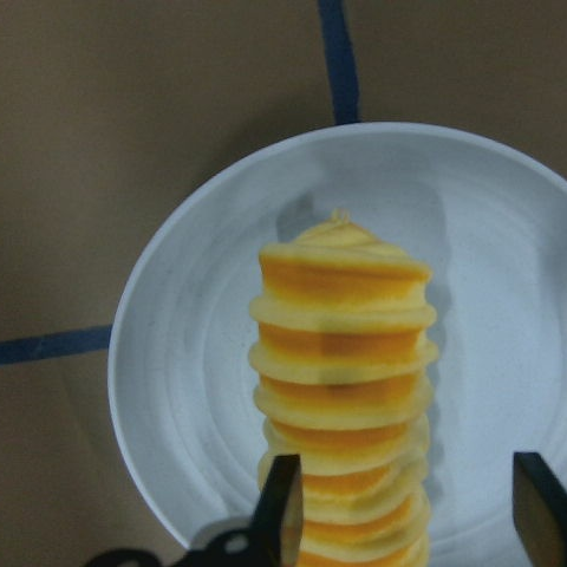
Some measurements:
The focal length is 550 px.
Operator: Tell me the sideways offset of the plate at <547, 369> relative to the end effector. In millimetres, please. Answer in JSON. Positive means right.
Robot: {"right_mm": 62}
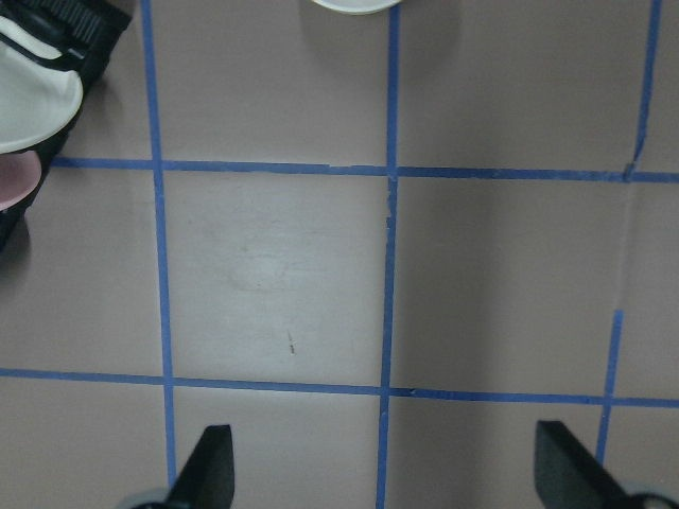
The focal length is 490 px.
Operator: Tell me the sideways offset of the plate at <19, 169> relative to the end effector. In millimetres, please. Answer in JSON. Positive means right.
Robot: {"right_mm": -312}
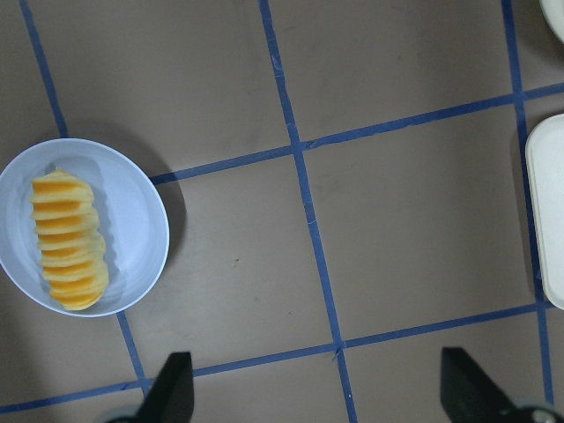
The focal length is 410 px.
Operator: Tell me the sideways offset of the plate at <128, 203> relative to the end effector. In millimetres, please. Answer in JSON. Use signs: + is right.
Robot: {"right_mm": -188}
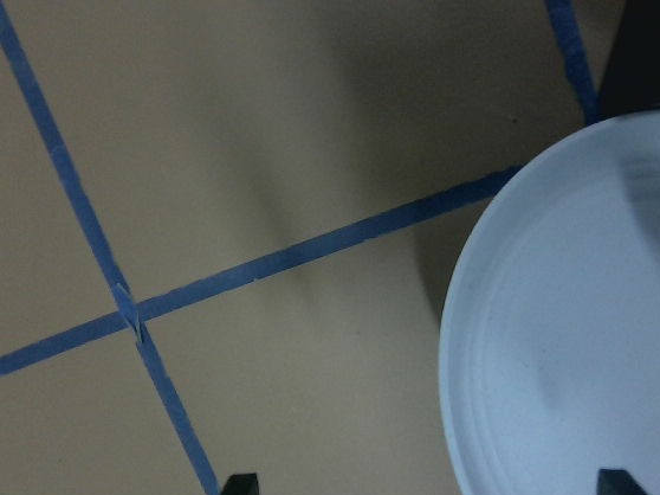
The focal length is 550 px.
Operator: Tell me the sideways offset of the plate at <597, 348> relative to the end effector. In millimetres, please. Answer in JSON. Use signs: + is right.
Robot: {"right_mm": 77}
